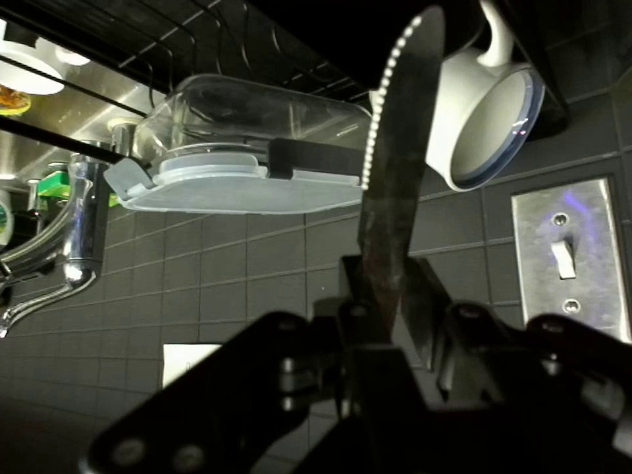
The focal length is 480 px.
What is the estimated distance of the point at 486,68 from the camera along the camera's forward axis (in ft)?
0.948

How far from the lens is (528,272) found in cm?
34.9

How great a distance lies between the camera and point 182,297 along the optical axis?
65.2 cm

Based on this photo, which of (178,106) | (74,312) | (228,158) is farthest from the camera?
(74,312)

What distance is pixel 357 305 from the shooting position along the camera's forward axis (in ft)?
0.425

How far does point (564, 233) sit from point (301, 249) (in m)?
0.255

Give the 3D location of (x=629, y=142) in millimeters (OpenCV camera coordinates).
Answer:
(201, -61, 318)

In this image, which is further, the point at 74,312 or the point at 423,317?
the point at 74,312

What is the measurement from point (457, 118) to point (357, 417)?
23.7cm

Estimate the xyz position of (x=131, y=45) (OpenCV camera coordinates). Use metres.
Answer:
(-0.142, -0.147, 0.367)

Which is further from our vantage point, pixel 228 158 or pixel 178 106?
pixel 178 106

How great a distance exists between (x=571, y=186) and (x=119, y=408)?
26.74 inches

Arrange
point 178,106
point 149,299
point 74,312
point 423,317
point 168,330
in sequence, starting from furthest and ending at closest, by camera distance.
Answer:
1. point 74,312
2. point 149,299
3. point 168,330
4. point 178,106
5. point 423,317

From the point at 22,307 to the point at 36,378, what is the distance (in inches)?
20.21

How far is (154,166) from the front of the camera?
30.1cm

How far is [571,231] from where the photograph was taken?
33.3cm

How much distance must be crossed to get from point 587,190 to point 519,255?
0.061 meters

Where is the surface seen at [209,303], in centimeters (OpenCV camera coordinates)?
(-13.5, 8.5, 60.8)

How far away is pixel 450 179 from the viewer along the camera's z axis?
1.045 feet

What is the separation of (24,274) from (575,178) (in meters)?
0.613

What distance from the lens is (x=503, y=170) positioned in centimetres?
37.0

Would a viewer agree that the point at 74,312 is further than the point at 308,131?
Yes

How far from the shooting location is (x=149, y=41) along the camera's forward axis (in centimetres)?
36.4
